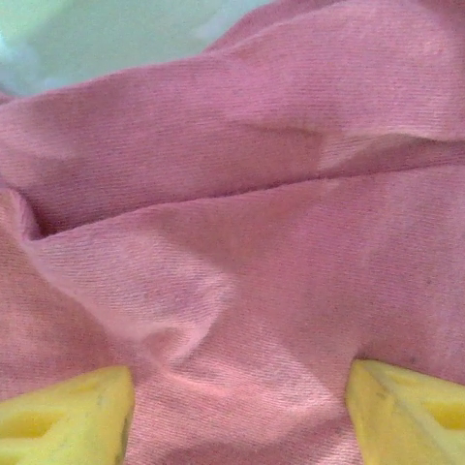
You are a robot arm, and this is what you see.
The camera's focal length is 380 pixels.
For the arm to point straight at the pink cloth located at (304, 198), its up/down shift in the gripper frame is 43 mm up.
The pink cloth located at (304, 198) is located 47 mm from the end effector's fingertips.
